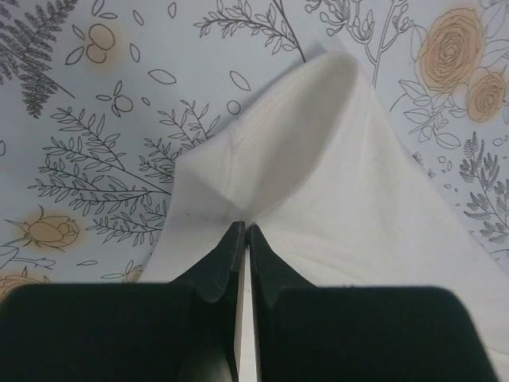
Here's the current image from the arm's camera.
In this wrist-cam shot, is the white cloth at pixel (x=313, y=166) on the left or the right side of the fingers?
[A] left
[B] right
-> B
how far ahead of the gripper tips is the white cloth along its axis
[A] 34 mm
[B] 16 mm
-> A
